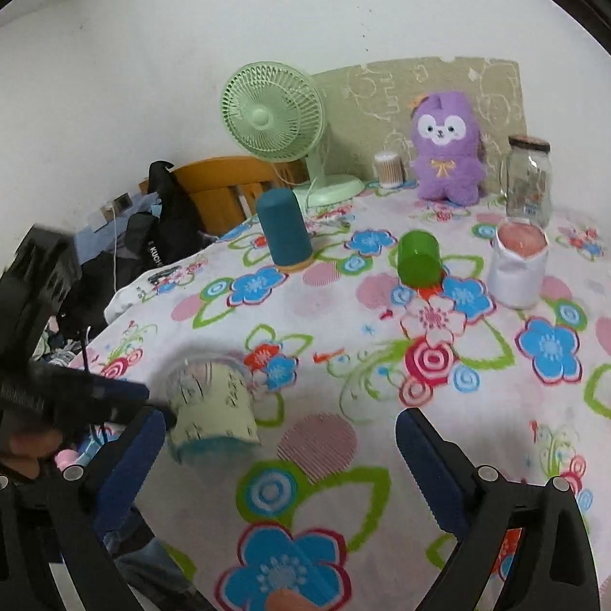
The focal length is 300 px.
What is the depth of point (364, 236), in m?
0.423
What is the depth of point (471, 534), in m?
0.044
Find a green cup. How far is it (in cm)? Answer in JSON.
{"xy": [419, 265], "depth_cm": 28.5}
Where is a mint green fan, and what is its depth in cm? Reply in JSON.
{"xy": [272, 108], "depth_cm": 42.0}
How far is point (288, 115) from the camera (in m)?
0.425
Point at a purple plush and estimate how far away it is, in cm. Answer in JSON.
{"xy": [446, 130], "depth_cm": 36.5}
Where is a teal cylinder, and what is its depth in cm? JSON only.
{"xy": [280, 217], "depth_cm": 35.4}
